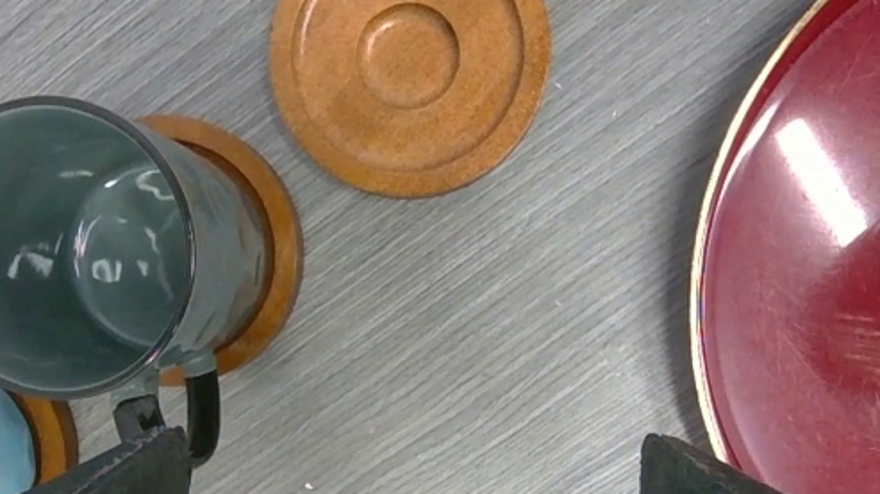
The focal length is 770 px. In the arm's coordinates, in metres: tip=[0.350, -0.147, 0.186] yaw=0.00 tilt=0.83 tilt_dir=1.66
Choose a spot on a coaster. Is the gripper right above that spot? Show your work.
Coaster: at (411, 24)
Where the gripper would land: (458, 379)
Gap right in the picture ≈ -0.018 m
Gap up in the picture ≈ 0.140 m
Picture right, in the arm's axes = (cos(yaw), sin(yaw)) = (cos(0.00), sin(0.00)) = (1.000, 0.000)
Picture up, in the arm's axes = (-sin(yaw), cos(yaw)) = (0.000, 1.000)
Move = gap right × picture right + gap up × picture up = -0.018 × (1.000, 0.000) + 0.140 × (0.000, 1.000) = (-0.018, 0.140) m
New position = tip + move = (0.350, -0.147) + (-0.018, 0.140) = (0.332, -0.007) m
Distance to move = √((-0.018)² + 0.140²) = 0.141 m
Lined up (within 0.02 m)? 0.141 ≥ 0.02, so no
